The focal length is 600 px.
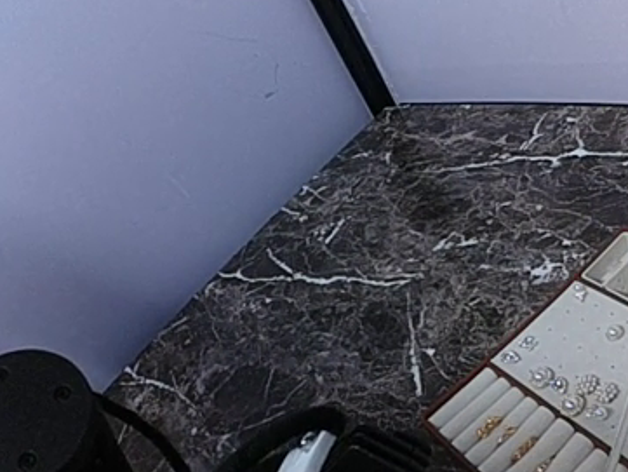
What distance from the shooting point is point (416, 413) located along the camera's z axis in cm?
41.1

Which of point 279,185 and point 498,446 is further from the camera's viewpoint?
point 279,185

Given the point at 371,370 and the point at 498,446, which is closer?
the point at 498,446

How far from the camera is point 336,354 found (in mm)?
504

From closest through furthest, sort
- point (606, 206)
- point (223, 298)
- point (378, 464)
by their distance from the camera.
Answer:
point (378, 464), point (606, 206), point (223, 298)

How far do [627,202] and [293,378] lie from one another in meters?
0.326

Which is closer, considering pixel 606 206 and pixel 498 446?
pixel 498 446

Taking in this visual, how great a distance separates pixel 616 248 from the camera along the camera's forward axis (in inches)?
15.69

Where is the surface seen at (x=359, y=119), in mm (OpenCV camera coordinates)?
(68, -178, 900)

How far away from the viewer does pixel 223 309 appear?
65.6cm

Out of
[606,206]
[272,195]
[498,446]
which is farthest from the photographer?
[272,195]

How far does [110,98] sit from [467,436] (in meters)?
0.547

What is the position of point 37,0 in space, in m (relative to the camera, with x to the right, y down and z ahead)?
(-0.321, -0.263, 0.597)

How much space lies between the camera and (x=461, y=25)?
688mm

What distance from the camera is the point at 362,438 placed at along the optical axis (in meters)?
0.158

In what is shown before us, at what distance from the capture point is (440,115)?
745mm

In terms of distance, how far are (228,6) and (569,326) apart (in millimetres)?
594

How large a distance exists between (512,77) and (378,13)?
21.2 cm

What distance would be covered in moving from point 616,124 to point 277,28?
18.45 inches

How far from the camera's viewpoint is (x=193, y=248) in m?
0.762

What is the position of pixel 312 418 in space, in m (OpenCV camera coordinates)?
(-0.001, 0.054, 0.170)

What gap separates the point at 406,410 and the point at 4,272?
1.555 ft

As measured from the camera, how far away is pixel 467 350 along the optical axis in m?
0.431
